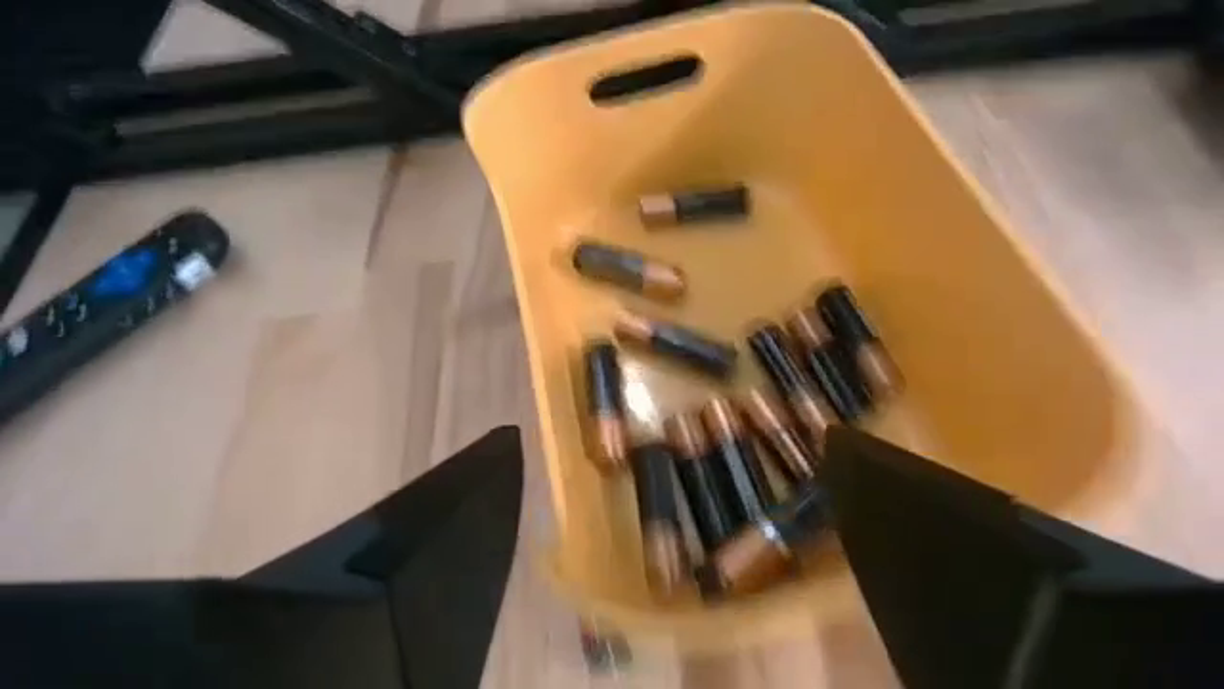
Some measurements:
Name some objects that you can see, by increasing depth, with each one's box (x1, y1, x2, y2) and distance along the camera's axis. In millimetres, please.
- black and copper battery: [696, 482, 830, 599], 200 mm
- black and copper battery: [629, 442, 690, 601], 200 mm
- black and copper battery: [664, 411, 736, 553], 213 mm
- black and copper battery: [702, 398, 775, 526], 220 mm
- black and copper battery: [742, 389, 815, 484], 221 mm
- black and copper battery: [786, 308, 868, 423], 228 mm
- black and copper battery: [817, 283, 905, 402], 233 mm
- black and copper battery: [614, 312, 738, 379], 236 mm
- black and copper battery: [748, 323, 836, 456], 236 mm
- black and copper battery: [583, 339, 627, 471], 238 mm
- yellow plastic bin: [463, 4, 1130, 651], 245 mm
- black and copper battery: [572, 241, 687, 300], 259 mm
- black and copper battery: [639, 184, 750, 230], 275 mm
- black remote control: [0, 211, 230, 423], 281 mm

